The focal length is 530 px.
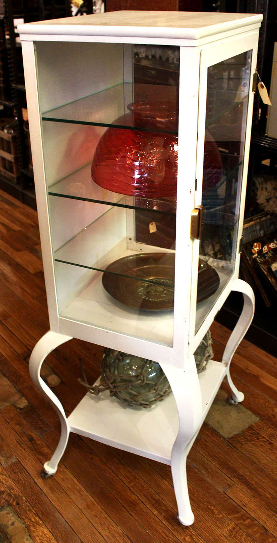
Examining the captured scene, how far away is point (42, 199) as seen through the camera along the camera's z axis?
122 cm

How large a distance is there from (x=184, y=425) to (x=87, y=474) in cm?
48

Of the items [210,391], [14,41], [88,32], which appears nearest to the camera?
[88,32]

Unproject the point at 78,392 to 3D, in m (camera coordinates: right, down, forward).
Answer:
(-0.21, 0.43, 1.90)

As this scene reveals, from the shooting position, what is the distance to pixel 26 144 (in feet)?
11.3

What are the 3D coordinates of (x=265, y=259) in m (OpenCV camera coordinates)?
(0.51, -0.05, 2.11)

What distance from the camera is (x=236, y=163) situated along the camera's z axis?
137 cm

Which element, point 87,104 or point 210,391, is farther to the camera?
point 210,391

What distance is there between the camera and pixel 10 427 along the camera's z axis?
1747 millimetres

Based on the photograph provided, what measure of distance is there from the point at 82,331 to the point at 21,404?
2.13 feet

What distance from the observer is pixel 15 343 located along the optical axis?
2.15m

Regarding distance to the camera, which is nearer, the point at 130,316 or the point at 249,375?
the point at 130,316

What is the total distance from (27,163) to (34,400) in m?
2.02

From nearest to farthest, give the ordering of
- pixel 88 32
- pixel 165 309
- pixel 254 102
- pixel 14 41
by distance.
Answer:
pixel 88 32 < pixel 165 309 < pixel 254 102 < pixel 14 41

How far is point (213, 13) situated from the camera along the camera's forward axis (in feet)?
4.20

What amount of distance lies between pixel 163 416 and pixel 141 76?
96 cm

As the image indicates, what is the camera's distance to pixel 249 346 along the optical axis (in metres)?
2.12

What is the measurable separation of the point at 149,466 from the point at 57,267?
72 cm

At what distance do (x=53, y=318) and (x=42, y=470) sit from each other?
540mm

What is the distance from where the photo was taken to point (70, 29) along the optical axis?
999mm

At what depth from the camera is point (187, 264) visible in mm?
1104

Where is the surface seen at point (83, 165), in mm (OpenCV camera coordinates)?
(-134, -259, 1288)
